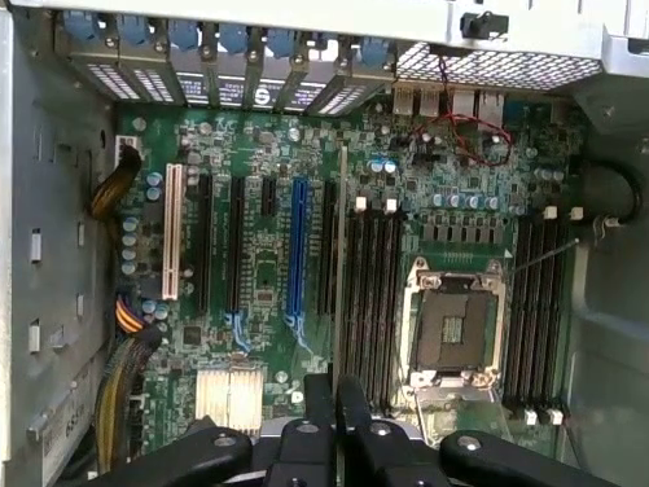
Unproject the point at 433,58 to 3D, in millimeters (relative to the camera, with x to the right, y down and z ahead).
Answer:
(49, -84, 235)

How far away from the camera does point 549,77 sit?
0.858ft

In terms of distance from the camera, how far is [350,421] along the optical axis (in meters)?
0.117

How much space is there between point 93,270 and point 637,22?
0.431 meters

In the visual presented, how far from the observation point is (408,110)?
34.3 centimetres

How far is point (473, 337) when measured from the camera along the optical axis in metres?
0.377

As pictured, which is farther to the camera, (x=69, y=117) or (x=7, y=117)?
(x=69, y=117)

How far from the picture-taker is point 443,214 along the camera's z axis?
1.195ft

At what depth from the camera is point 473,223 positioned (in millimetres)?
370

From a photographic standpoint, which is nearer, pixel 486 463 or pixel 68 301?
pixel 486 463

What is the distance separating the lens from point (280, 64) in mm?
234

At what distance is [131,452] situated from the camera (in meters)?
0.333

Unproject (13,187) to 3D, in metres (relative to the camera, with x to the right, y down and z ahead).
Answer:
(-0.115, -0.021, 0.180)

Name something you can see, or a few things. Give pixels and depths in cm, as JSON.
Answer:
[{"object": "socket", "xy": [454, 330], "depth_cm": 37.4}]

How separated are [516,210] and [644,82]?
13.9 centimetres

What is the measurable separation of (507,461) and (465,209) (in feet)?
0.936

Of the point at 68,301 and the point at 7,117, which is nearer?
the point at 7,117

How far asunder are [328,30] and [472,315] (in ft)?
0.820
